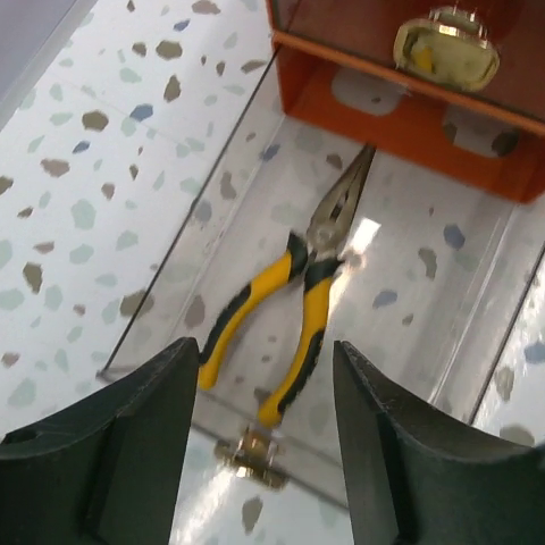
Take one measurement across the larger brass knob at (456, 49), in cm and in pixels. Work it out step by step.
Actual size ≈ 4.1 cm
Opposite edges: (397, 30), (499, 63)
Apparent size = √((499 - 397)² + (63 - 30)²) = 107 px
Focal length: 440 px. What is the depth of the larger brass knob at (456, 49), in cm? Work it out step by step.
Distance = focal length × actual size / apparent size = 440 × 4.1 / 107 = 16.9 cm
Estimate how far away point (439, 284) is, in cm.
26.3
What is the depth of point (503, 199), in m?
0.270
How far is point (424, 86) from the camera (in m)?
0.202
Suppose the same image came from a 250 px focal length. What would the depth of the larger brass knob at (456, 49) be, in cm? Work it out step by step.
Distance = focal length × actual size / apparent size = 250 × 4.1 / 107 = 9.6 cm
